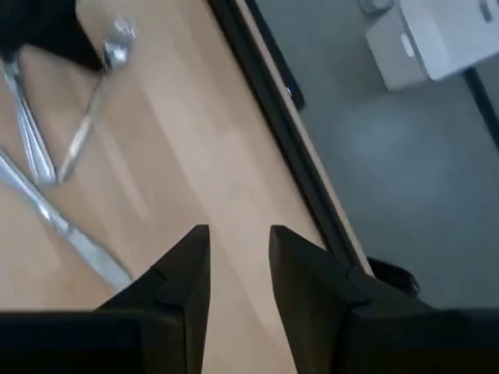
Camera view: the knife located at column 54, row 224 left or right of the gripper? Left.
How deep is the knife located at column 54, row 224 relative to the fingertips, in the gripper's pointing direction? 7.3 inches.
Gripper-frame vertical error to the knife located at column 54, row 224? Down: 3.4 inches.
